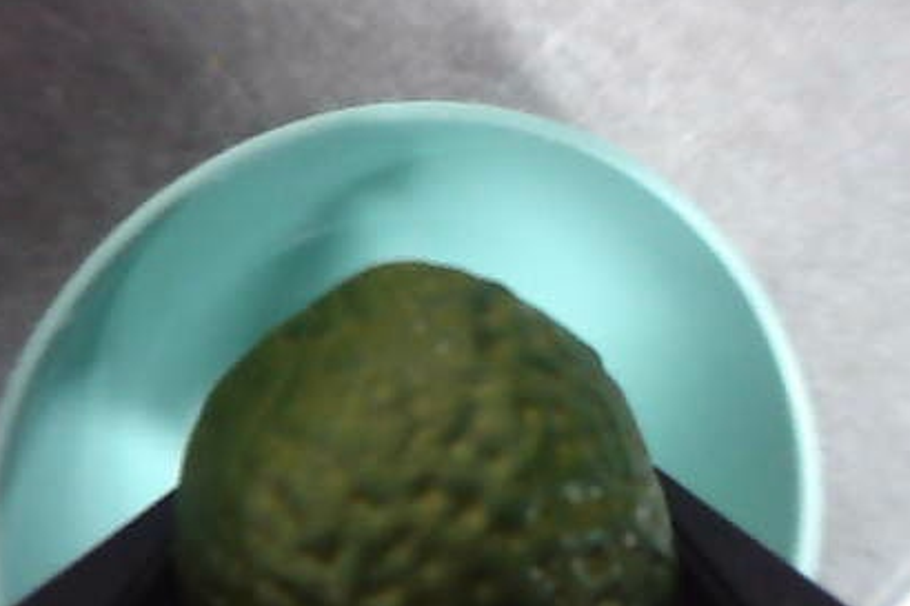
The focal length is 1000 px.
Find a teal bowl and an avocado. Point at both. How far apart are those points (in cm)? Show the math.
Teal bowl: pixel (524, 200), depth ≈ 17.1 cm
Avocado: pixel (425, 542), depth ≈ 8.1 cm
Difference in the image plane ≈ 3.6 cm
Depth difference = 17.1 − 8.1 = 9.0 cm
Straight-line distance = √(difference in the image plane² + depth difference²) = √(3.6² + 9.0²) = 9.7 cm
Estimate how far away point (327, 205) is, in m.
0.174
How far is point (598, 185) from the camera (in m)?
0.164
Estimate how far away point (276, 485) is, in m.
0.087
